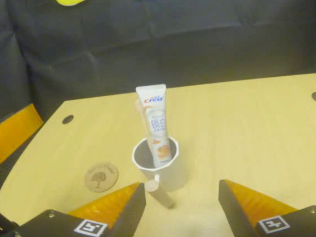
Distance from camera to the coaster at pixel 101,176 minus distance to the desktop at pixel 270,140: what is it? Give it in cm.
That's about 5.8 cm.
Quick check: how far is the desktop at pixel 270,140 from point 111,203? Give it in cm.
Close to 34.3 cm.
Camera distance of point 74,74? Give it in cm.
Somewhere near 81.2 cm.
